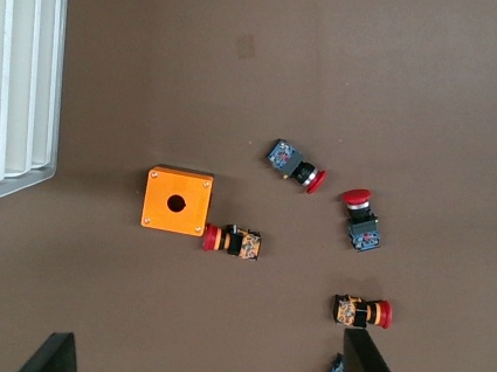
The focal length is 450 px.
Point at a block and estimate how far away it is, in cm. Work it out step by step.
Pixel: (179, 193)
Edge pixels: (146, 195), (208, 206)
Span in the image = sqrt((208 - 146)**2 + (206 - 195)**2) = 63 px
True span ~ 7.7 cm
Depth = focal length * true span / span in the image = 450 * 7.7 / 63 = 55.0 cm
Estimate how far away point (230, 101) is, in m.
0.598
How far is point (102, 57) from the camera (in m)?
0.588
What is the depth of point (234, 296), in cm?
63.6
